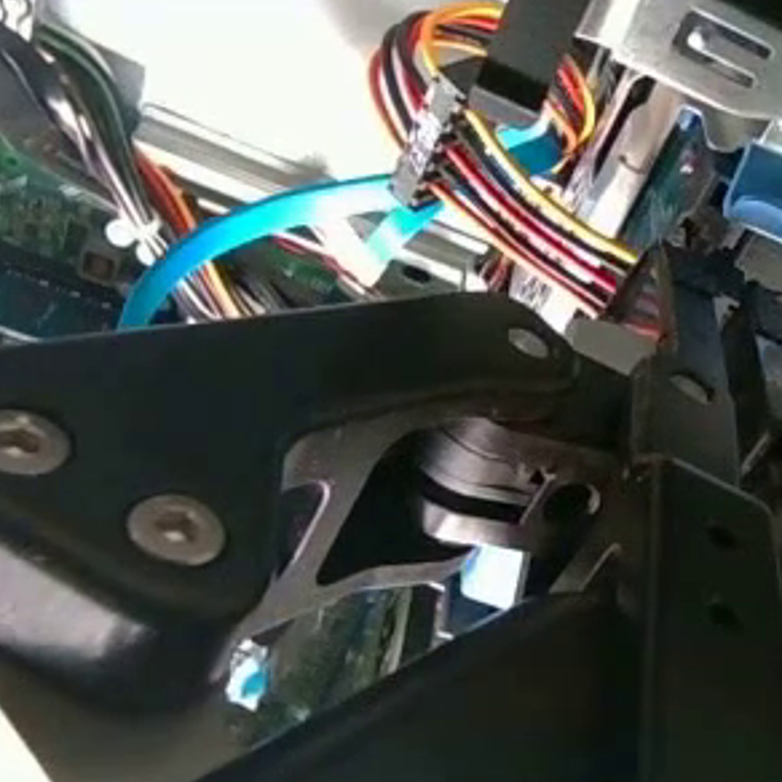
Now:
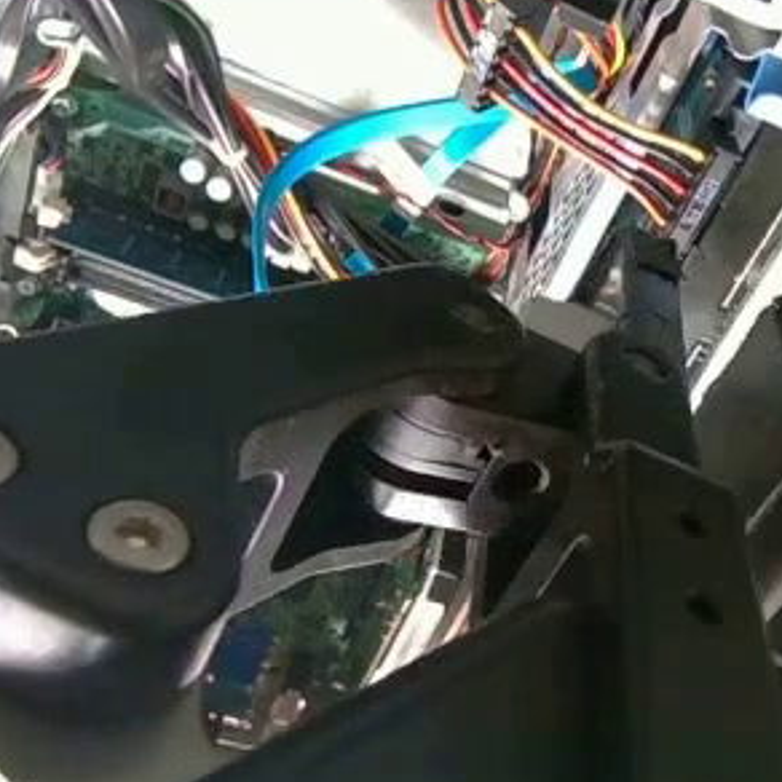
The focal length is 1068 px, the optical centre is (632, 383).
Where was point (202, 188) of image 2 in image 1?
[131, 252]
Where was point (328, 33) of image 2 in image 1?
[274, 78]
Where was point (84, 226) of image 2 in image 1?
out of view
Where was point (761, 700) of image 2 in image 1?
on the gripper
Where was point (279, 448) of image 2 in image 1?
on the gripper
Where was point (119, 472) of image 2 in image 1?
on the gripper
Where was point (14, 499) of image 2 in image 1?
on the gripper
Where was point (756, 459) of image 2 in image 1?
out of view
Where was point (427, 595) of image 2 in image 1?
hidden
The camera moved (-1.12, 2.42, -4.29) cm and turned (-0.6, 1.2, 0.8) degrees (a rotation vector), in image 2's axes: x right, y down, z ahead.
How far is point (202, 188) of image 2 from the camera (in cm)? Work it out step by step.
In image 1: (131, 252)
Lens distortion: small
Without the rotation = (131, 252) rotated by (0.6, -1.2, -0.8) degrees = (101, 246)
Parallax in x = 101 - 202 = -101 px
Pixels from centre = 101 - 632 = -531 px
Depth = (focal length · move right - pixels from centre · move ahead) / parallax = (1068 · (-1.12) - (-531) · (-4.29)) / (-101) = (-1196.16 - 2277.99) / (-101) = -3474.15 / (-101) = 34.4 cm
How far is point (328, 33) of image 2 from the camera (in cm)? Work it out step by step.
In image 1: (274, 78)
Lens distortion: small
Without the rotation = (274, 78) rotated by (0.6, -1.2, -0.8) degrees = (243, 69)
Parallax in x = 243 - 328 = -85 px
Pixels from centre = 243 - 632 = -389 px
Depth = (focal length · move right - pixels from centre · move ahead) / parallax = (1068 · (-1.12) - (-389) · (-4.29)) / (-85) = (-1196.16 - 1668.81) / (-85) = -2864.97 / (-85) = 33.7 cm
